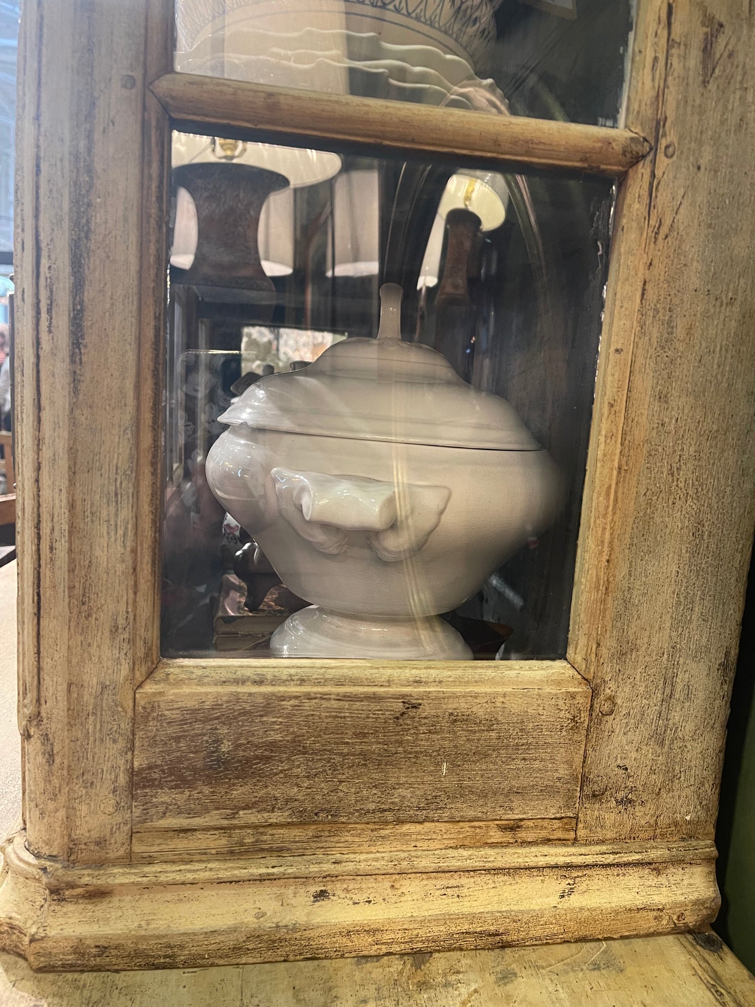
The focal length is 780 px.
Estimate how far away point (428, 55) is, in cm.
60.7
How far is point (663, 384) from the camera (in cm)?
57.5
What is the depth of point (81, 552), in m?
0.534
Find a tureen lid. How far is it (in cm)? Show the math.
Position in the image: (382, 395)
Edge pixels: (252, 386), (514, 410)
Apparent size = sqrt((514 - 252)^2 + (410 - 386)^2) = 263 px
Real size: about 20.5 cm
Distance = focal length * real size / apparent size = 780 * 20.5 / 263 = 60.8 cm
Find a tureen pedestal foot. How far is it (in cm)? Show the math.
Position in the image: (367, 637)
Edge pixels: (274, 634), (465, 644)
Apparent size = sqrt((465 - 274)^2 + (644 - 634)^2) = 191 px
Real size: about 15.4 cm
Distance = focal length * real size / apparent size = 780 * 15.4 / 191 = 62.9 cm
